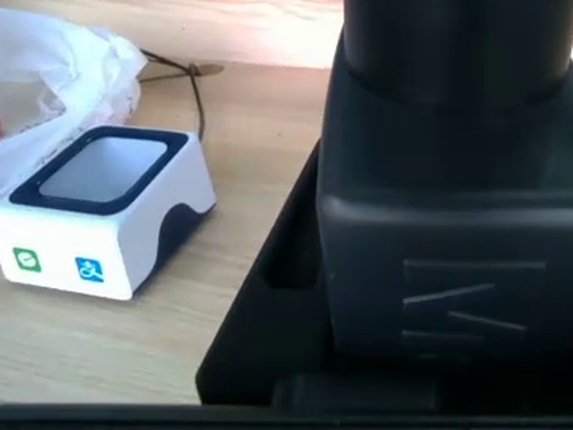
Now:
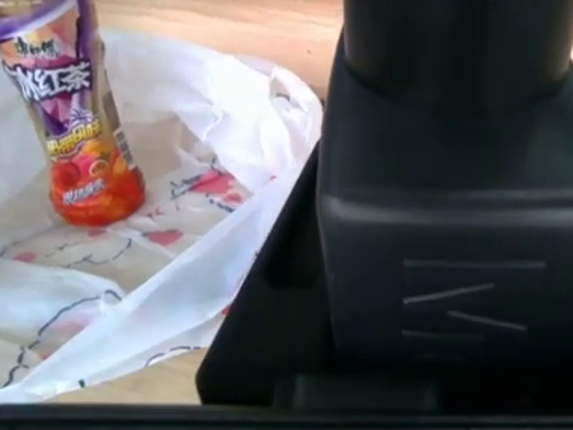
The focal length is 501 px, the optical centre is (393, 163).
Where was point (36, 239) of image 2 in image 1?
out of view
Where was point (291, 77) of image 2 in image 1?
[122, 41]
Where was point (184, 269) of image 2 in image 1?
out of view
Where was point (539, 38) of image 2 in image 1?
on the gripper
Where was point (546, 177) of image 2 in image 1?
on the gripper
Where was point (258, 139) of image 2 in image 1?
[92, 91]
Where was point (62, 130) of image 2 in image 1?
out of view
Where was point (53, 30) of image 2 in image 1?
out of view
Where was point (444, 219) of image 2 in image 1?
on the gripper
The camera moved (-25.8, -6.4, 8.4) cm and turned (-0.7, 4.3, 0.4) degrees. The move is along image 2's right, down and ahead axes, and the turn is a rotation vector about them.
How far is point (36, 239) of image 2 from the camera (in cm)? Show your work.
Match in image 1: out of view, so can't triangulate
Depth ≈ 37.9 cm
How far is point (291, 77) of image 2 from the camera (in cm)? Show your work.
Match in image 1: (122, 41)
Lens distortion: small
Without the rotation = (122, 41) rotated by (0.7, -4.3, -0.4) degrees = (69, 31)
Shift in x = 69 − 291 = -222 px
Pixels from centre = 69 − 393 = -324 px
Depth = (focal length × move right − pixels from centre × move ahead) / shift = (501 × (-25.8) − (-324) × 8.4) / (-222) = (-12925.8 − (-2721.6)) / (-222) = -10204.2 / (-222) = 46.0 cm
